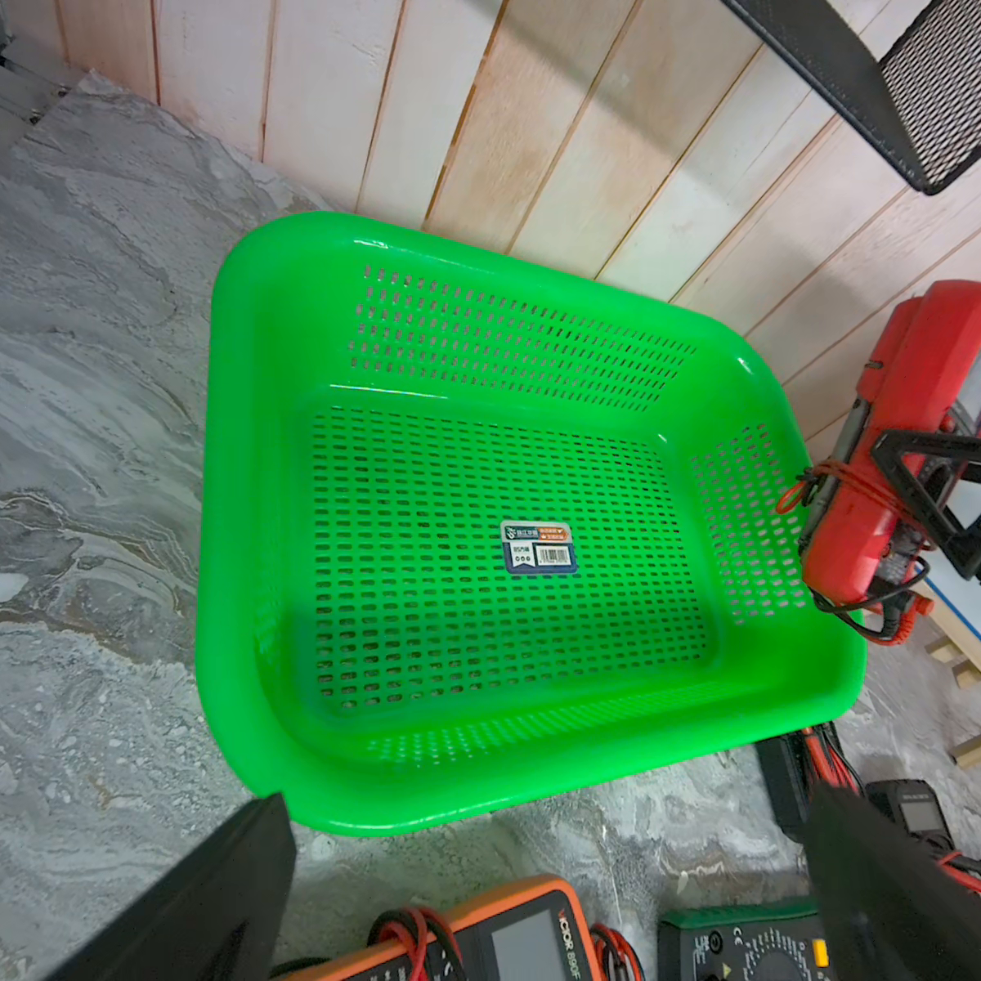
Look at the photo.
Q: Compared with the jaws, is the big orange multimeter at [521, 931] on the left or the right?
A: left
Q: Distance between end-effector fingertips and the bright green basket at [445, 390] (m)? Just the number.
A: 0.309
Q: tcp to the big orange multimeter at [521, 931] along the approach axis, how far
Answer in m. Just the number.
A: 0.076
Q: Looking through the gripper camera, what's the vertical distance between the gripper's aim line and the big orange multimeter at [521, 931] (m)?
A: 0.184 down
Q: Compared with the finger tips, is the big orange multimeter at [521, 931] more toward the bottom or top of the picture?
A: bottom
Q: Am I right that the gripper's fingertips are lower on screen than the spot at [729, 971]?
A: no
